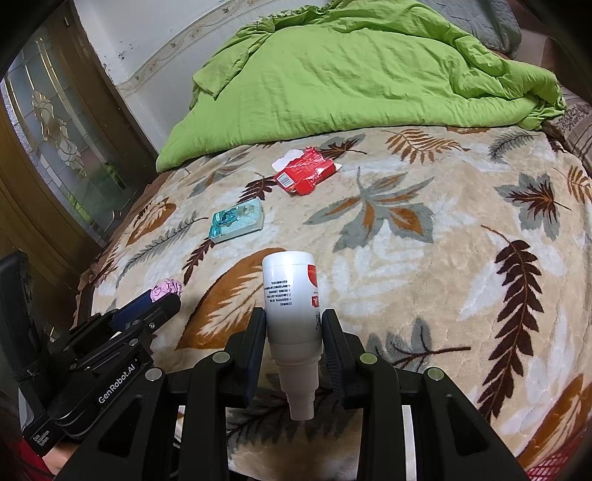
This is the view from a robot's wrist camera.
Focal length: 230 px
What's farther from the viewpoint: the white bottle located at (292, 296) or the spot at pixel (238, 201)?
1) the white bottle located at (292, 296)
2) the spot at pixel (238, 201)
2
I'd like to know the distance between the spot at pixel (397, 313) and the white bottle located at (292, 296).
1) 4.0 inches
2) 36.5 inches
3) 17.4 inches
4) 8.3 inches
1
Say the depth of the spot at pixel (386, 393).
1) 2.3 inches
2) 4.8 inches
1
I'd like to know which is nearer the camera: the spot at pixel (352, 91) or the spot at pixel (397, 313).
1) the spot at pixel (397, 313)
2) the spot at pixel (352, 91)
1
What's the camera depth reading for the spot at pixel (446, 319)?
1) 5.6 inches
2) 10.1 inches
1
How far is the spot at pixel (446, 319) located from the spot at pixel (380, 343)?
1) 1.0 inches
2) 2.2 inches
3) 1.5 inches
2
